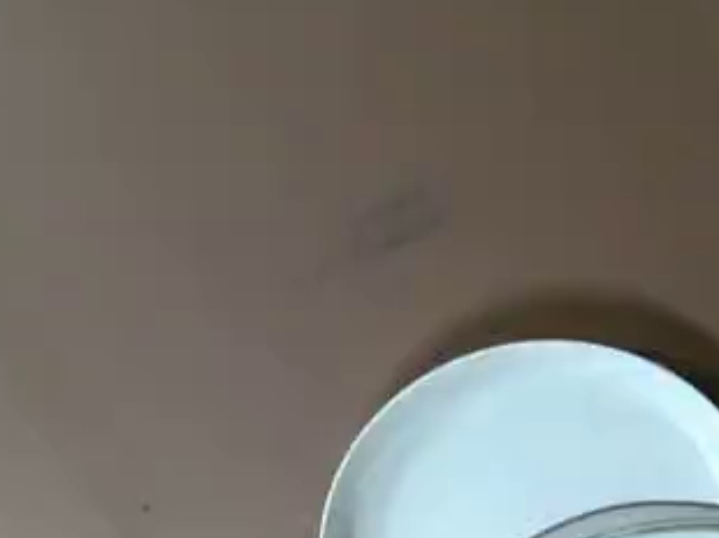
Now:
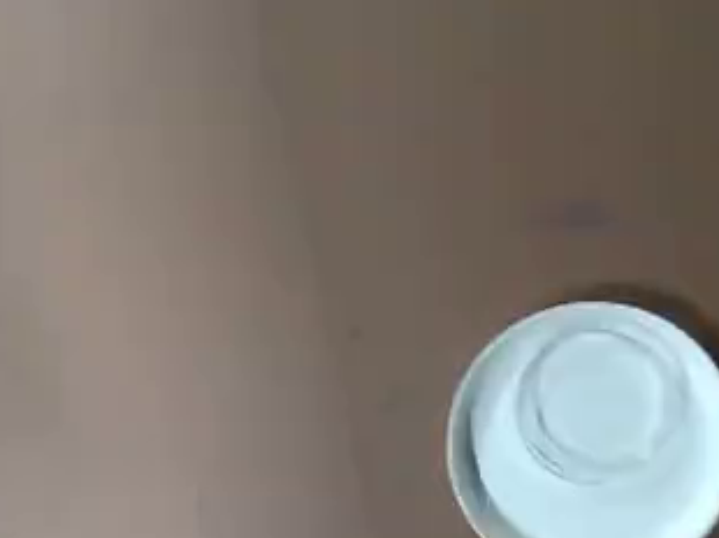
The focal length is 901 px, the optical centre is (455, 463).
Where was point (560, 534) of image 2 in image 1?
out of view
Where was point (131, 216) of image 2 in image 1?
out of view
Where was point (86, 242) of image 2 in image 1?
out of view
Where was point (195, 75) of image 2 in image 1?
out of view
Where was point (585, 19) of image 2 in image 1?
out of view
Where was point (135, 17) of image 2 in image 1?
out of view
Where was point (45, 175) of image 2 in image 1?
out of view
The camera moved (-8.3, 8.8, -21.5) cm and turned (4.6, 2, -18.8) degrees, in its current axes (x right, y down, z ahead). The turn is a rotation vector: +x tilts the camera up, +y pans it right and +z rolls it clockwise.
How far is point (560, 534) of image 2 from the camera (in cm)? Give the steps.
Match in image 1: out of view, so can't triangulate
Depth by eye ≈ 60.2 cm
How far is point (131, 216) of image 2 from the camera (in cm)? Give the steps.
Match in image 1: out of view, so can't triangulate
Depth by eye ≈ 59.1 cm
